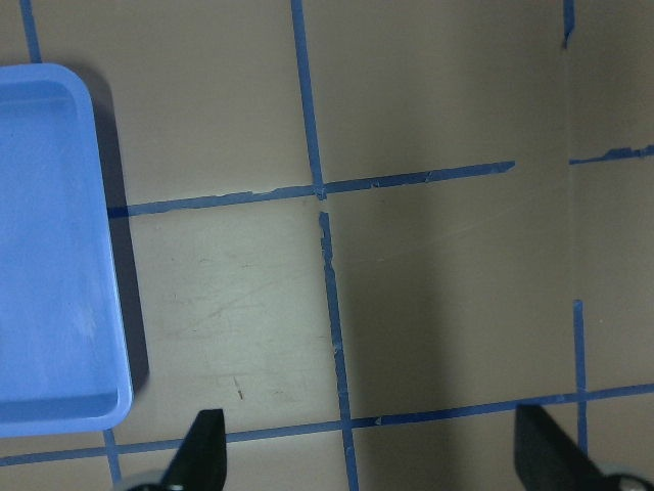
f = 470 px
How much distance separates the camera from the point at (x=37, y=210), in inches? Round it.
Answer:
17 inches
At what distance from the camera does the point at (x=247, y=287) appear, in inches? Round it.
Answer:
18 inches
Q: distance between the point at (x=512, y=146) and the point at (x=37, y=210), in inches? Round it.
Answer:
18 inches
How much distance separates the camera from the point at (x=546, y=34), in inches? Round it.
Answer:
17 inches
